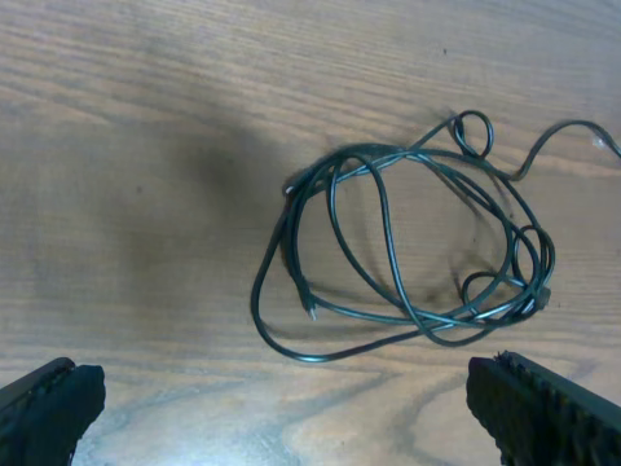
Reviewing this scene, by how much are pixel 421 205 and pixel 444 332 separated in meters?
0.106

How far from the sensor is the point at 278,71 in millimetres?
357

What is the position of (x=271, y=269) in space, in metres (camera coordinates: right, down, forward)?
(-0.029, 0.027, 0.302)

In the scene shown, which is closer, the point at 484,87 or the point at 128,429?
the point at 128,429

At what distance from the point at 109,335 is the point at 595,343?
1.301 feet

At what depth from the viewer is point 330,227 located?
329 mm

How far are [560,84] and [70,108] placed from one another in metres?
0.488

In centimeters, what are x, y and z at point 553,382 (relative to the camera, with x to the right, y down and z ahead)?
(4.5, 2.8, 8.1)

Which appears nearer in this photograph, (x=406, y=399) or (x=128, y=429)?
(x=128, y=429)

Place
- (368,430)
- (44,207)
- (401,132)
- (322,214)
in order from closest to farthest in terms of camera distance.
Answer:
(44,207), (368,430), (322,214), (401,132)

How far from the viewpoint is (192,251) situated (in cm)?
28.8

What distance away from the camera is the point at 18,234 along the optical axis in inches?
10.01

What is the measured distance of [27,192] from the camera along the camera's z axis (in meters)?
0.263

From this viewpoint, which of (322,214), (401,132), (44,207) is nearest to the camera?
(44,207)

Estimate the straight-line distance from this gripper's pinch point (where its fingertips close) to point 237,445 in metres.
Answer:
0.197

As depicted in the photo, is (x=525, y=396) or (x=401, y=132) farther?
(x=401, y=132)

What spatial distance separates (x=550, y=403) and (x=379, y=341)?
0.779 ft

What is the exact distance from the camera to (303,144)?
344 mm

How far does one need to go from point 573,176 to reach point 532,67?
0.423 feet

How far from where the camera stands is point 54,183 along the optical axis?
27.1 centimetres

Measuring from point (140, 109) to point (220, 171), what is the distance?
0.076m

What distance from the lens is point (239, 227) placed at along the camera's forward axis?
305mm

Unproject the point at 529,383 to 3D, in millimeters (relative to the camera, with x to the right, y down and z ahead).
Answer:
(42, 29, 83)

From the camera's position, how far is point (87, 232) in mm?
269

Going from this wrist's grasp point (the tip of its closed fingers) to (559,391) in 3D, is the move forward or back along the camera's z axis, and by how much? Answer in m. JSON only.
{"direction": "back", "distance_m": 0.017}

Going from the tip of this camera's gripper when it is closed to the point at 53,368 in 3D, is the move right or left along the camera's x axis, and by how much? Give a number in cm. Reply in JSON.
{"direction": "left", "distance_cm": 4.5}

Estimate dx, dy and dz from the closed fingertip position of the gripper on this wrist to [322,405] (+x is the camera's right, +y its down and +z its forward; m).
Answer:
(0.015, 0.083, 0.191)
